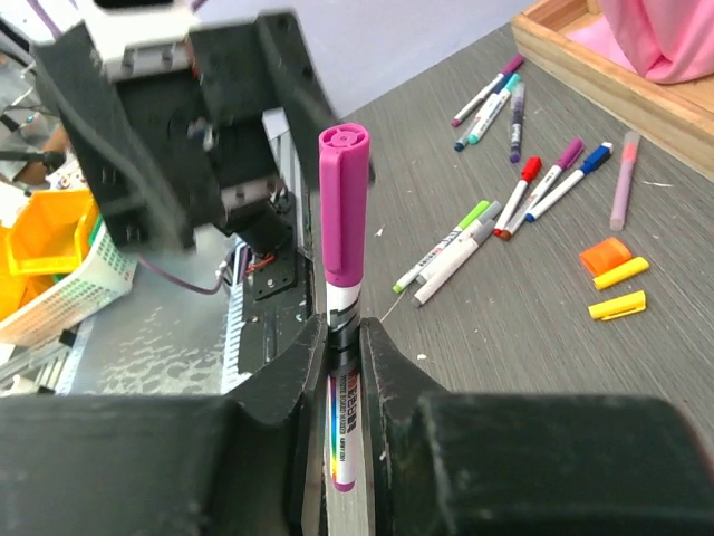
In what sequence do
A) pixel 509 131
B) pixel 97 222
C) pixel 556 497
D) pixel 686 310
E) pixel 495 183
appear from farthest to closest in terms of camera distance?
pixel 97 222 → pixel 509 131 → pixel 495 183 → pixel 686 310 → pixel 556 497

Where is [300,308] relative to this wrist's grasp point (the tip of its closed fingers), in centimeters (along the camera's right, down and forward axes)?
(-6.0, 2.7, 39.6)

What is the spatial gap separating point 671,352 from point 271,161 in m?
0.314

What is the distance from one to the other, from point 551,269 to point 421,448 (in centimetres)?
40.8

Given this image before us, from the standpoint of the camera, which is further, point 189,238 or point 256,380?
point 189,238

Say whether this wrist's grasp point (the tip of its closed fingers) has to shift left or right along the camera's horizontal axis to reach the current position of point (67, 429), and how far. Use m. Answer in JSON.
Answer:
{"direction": "left", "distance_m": 0.019}

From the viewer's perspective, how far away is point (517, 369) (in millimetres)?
368

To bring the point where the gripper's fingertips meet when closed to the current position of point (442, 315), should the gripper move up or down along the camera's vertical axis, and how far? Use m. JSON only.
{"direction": "down", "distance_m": 0.024}

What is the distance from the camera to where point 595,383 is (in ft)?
1.087

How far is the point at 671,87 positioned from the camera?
0.446 metres

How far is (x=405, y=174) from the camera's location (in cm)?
59.4

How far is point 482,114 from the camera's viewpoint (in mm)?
571

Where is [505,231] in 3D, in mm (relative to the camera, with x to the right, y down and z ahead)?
(157, -42, 445)

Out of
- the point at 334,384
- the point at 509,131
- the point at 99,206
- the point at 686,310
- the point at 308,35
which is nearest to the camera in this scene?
the point at 334,384

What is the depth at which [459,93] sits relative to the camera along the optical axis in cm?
64.2

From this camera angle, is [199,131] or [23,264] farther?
[23,264]

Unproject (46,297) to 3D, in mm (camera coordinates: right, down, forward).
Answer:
(-518, 42, 738)

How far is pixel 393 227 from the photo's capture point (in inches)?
21.51

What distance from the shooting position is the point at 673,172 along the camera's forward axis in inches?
15.66

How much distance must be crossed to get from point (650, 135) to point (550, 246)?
149 millimetres

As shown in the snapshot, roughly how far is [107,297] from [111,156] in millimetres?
699

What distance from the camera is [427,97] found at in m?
0.679

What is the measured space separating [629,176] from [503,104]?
215 millimetres

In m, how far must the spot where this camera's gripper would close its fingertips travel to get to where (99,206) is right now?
0.140

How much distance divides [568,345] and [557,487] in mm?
370

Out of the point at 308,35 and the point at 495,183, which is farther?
the point at 308,35

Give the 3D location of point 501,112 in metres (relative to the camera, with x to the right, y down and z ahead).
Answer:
(0.196, -0.209, 0.567)
